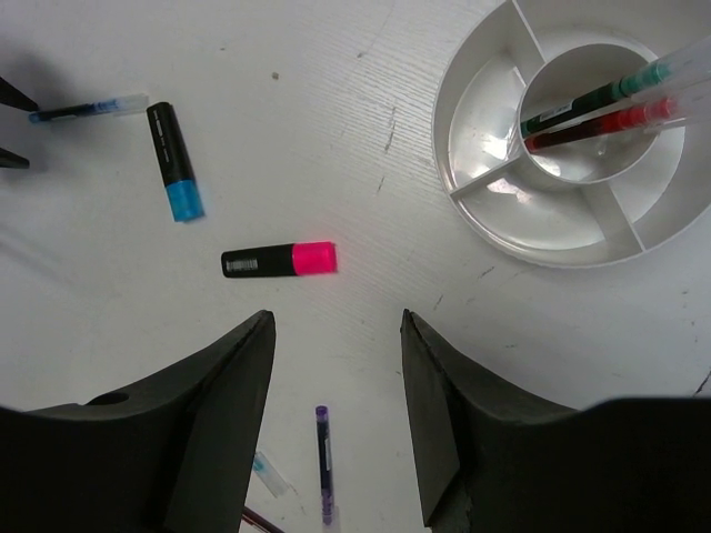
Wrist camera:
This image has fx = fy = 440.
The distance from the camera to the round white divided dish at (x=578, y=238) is 29.0 cm.
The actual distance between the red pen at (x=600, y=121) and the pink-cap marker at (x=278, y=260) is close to 25.0 cm.
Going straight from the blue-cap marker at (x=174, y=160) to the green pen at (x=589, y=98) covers 32.5 cm.
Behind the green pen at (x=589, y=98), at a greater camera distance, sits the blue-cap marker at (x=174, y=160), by 17.5 cm.
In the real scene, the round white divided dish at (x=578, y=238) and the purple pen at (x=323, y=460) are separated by 28.3 cm, point to point.
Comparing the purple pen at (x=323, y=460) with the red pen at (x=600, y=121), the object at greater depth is the purple pen.
